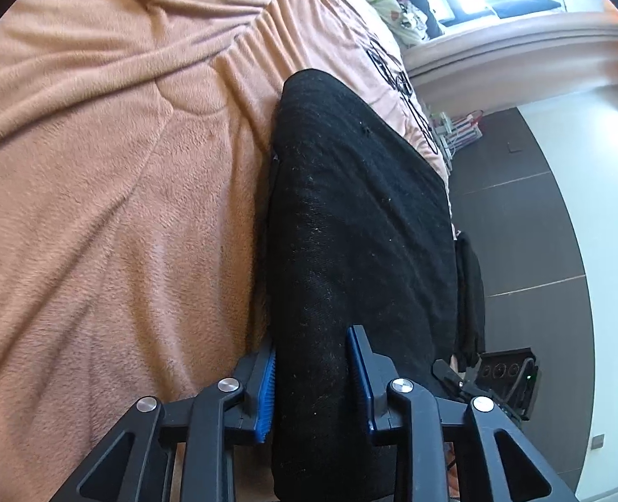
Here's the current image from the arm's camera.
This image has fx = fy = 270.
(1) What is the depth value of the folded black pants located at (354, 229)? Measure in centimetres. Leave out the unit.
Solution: 14.2
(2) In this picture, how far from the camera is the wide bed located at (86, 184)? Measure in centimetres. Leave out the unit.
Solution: 7.5
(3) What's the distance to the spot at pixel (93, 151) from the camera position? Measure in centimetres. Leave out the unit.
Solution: 7.8
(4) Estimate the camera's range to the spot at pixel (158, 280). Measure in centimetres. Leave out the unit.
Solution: 9.5
